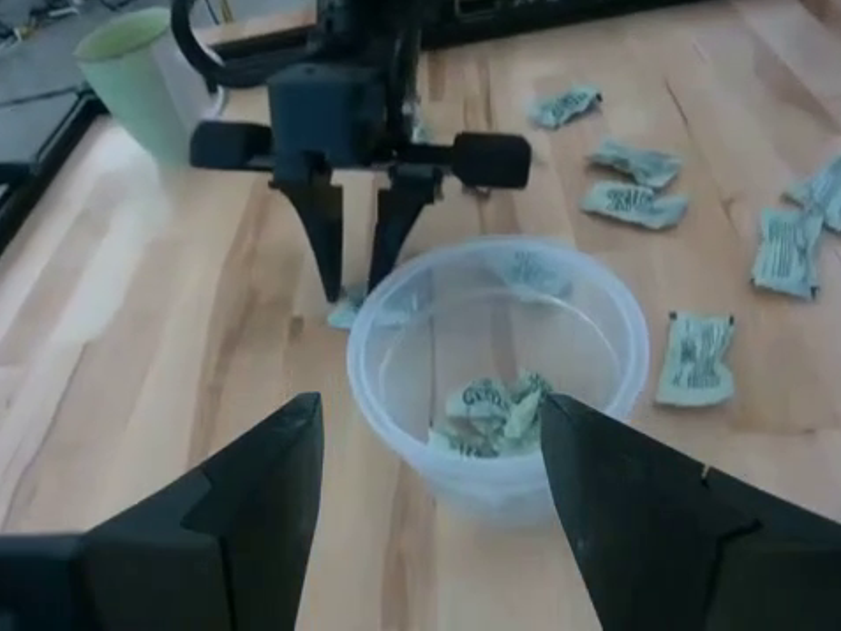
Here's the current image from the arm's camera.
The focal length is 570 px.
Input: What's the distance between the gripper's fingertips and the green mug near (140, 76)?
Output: 0.436 m
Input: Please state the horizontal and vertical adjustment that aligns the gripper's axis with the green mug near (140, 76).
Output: 0.199 m to the left / 0.083 m up
